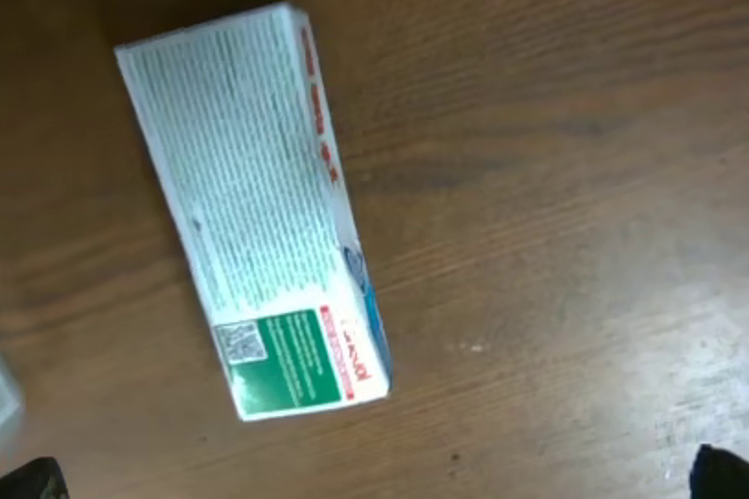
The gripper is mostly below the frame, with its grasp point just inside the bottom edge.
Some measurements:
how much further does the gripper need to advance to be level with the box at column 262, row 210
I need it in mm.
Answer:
93
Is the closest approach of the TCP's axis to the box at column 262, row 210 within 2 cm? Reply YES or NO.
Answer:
NO
